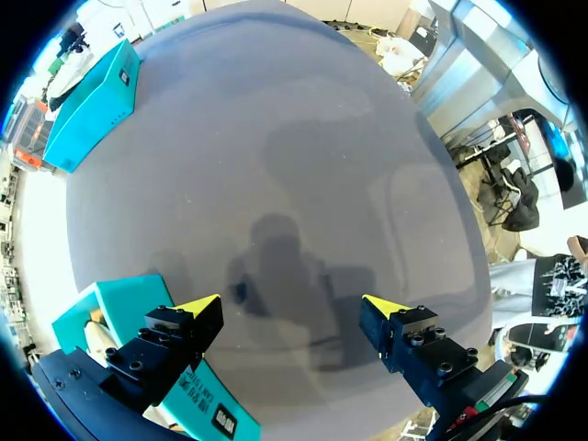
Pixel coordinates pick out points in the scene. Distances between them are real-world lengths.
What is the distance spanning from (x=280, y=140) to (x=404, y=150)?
241mm

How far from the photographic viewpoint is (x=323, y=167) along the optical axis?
0.983 feet

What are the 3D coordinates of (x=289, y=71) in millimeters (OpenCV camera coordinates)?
(-6, -338, 331)

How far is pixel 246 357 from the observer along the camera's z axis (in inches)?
9.85

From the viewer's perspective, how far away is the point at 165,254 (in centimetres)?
26.5

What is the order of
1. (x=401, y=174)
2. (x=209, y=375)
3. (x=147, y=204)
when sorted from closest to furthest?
(x=209, y=375) < (x=147, y=204) < (x=401, y=174)

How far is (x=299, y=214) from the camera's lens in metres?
0.29

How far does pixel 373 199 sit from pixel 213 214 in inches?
10.00

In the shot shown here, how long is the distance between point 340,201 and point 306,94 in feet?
0.75

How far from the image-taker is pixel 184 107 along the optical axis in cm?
30.5

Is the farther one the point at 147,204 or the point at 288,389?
the point at 147,204

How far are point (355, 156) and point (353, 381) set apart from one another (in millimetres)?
402

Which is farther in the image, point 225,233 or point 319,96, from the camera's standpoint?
point 319,96

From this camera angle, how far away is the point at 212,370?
24.2cm

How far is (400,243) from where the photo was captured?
290mm

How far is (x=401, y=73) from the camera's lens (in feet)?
2.63

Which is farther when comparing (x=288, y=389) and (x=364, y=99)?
(x=364, y=99)

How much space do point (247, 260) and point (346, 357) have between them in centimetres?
23.0

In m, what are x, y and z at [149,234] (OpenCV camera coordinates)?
(-0.245, 0.018, 0.267)

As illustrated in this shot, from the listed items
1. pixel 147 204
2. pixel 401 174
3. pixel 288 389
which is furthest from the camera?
pixel 401 174

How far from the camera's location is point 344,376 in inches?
9.95

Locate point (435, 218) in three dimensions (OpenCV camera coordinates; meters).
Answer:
(0.274, -0.012, 0.302)

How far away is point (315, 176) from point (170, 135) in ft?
0.95
